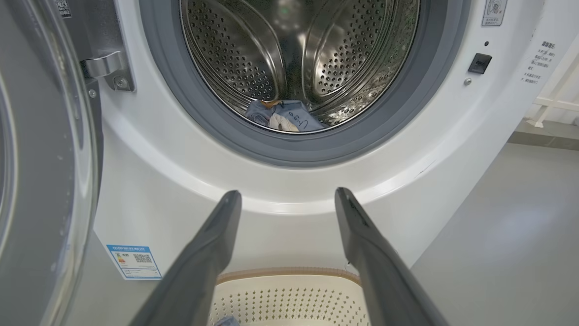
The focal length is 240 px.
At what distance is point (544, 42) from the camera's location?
22.8 cm

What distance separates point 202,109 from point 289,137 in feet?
0.391

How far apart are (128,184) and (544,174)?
1.349m

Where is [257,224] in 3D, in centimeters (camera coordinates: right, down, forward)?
(-4.8, 9.4, 37.2)

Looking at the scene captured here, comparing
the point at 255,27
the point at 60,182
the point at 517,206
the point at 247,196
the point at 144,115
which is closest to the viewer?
the point at 60,182

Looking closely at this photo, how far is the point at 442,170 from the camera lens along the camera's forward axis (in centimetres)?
33.0

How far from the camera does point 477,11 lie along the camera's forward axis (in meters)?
0.223

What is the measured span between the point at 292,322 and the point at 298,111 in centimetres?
36.4

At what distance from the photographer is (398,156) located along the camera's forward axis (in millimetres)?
330

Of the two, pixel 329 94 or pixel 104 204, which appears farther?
pixel 329 94

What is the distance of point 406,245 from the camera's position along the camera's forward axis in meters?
0.447

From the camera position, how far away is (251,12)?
46.1 centimetres

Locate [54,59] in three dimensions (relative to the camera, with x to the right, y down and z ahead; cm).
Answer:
(-16.5, -7.2, 16.0)

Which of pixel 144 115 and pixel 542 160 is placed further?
pixel 542 160

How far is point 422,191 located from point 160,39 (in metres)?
0.380

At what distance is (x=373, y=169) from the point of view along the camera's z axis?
0.343 meters

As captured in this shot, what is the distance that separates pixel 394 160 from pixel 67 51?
359mm

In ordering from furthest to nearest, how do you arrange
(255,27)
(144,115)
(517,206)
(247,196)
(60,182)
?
1. (517,206)
2. (255,27)
3. (247,196)
4. (144,115)
5. (60,182)

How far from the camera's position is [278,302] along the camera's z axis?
39.7 centimetres

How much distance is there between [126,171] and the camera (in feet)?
0.948

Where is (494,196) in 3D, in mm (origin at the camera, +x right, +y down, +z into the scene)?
(680, 111, 773)

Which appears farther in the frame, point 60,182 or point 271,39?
point 271,39

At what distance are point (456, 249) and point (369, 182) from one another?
413 millimetres
